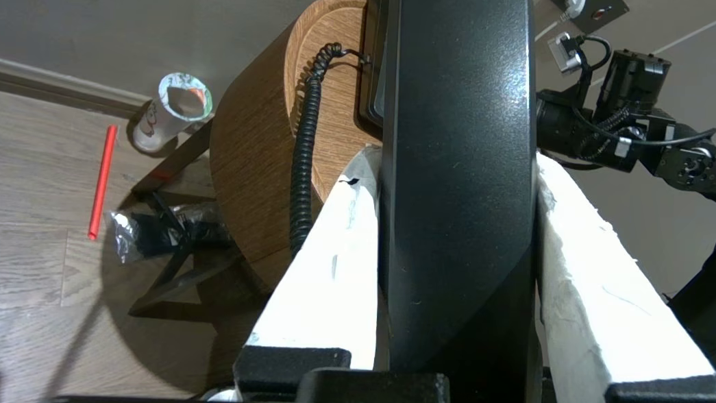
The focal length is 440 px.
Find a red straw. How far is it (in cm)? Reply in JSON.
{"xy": [113, 128], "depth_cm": 86.8}
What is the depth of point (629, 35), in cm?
93.7
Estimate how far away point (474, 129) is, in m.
0.097
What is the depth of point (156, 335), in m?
0.812
